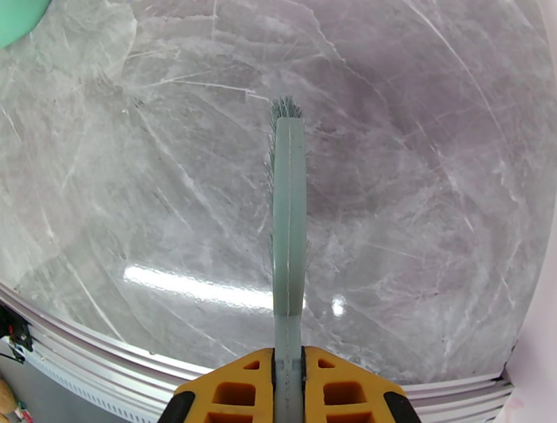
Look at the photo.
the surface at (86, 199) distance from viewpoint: 26.8 centimeters
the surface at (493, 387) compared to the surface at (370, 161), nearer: the surface at (370, 161)
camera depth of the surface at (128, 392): 30.5 centimeters
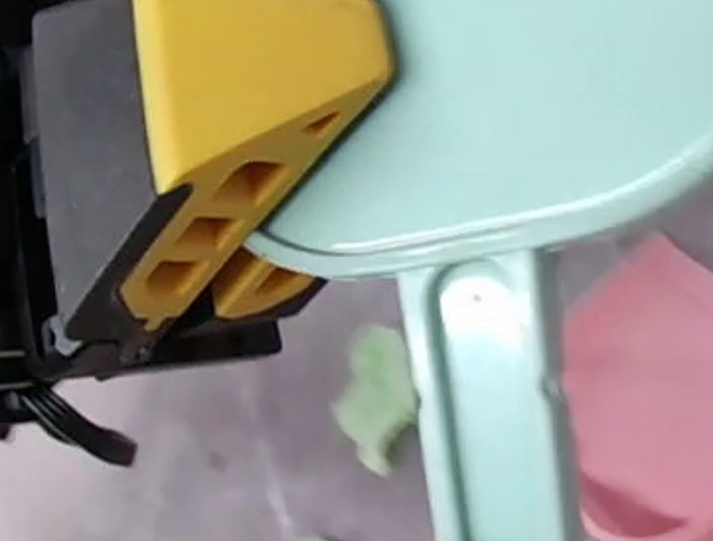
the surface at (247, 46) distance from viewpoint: 12.2 centimeters
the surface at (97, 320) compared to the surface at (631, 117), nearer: the surface at (631, 117)
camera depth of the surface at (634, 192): 10.2 centimeters
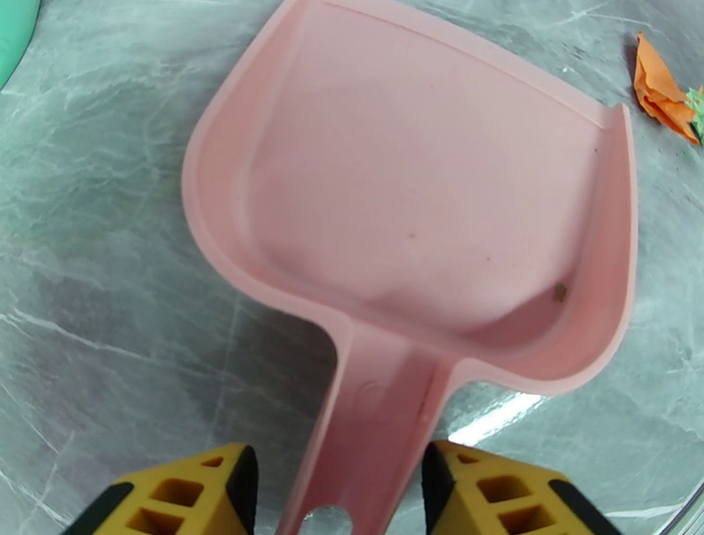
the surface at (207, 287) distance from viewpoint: 11.3 centimeters
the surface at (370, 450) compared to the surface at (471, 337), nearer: the surface at (370, 450)
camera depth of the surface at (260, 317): 11.3 centimeters
